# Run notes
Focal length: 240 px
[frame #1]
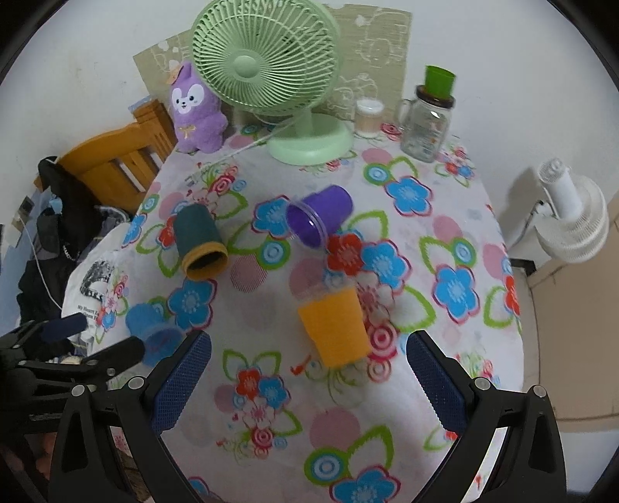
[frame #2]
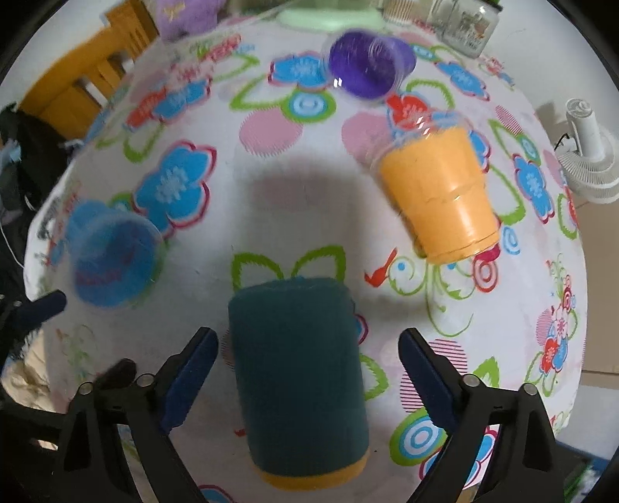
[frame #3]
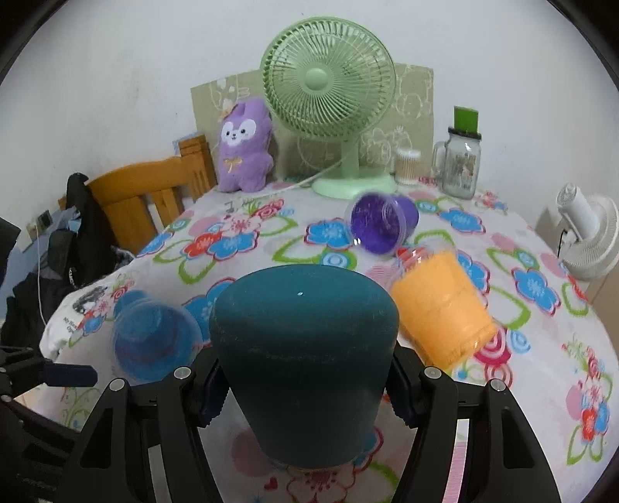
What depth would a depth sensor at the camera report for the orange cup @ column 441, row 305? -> 136 mm.
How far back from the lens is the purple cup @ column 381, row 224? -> 292 mm.
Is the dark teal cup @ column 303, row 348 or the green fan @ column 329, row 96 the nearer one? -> The dark teal cup.
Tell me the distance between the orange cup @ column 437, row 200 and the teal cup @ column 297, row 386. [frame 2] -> 115 mm.
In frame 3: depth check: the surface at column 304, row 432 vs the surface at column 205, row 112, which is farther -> The surface at column 205, row 112.
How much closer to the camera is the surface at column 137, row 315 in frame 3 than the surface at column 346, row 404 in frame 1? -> 108 mm.
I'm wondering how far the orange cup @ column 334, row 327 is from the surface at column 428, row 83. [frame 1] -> 400 mm.
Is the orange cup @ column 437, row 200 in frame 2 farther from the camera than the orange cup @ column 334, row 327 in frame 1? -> No.
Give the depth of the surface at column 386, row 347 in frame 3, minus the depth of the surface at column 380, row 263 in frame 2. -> -85 mm.
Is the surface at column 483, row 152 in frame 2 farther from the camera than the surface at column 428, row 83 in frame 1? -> No.
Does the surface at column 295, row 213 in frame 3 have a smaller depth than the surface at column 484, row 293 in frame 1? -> No.
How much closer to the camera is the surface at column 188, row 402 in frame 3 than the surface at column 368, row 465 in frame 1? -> 136 mm.
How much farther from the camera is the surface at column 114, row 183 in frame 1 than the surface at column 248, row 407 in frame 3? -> 550 mm.
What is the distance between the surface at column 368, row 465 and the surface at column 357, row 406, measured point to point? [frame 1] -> 83 mm.
